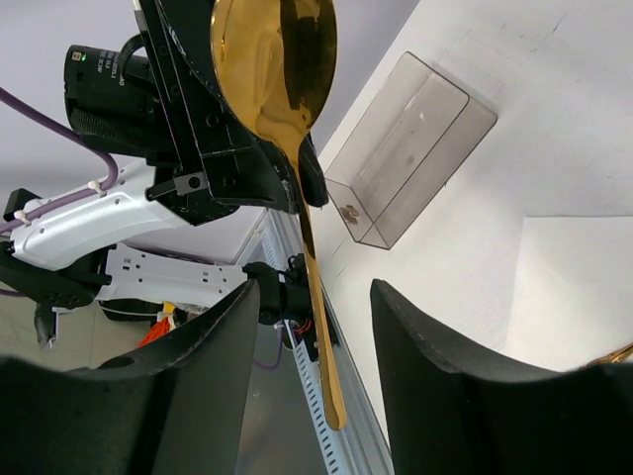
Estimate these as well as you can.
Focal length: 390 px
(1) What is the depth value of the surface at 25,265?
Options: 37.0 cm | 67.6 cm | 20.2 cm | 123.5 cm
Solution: 37.0 cm
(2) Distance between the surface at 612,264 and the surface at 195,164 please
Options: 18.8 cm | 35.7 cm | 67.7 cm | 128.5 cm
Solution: 35.7 cm
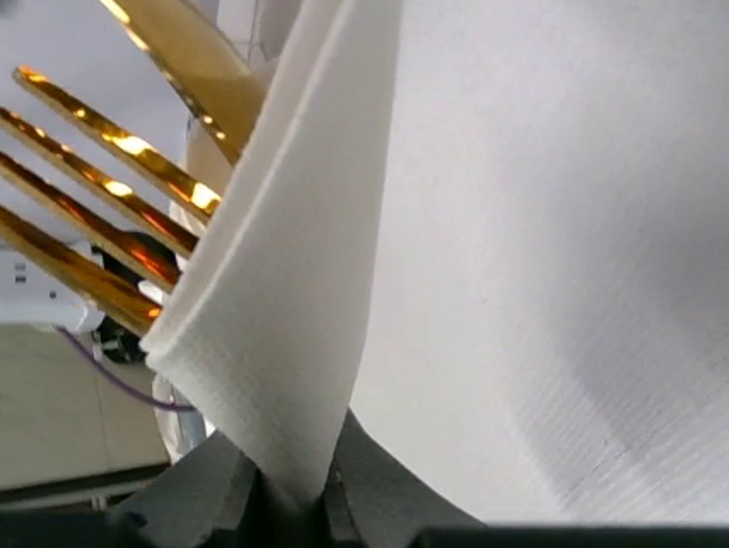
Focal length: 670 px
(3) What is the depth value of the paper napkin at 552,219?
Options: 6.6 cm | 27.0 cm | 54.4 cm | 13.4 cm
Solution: 27.0 cm
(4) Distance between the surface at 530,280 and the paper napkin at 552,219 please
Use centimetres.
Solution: 2.8 cm.
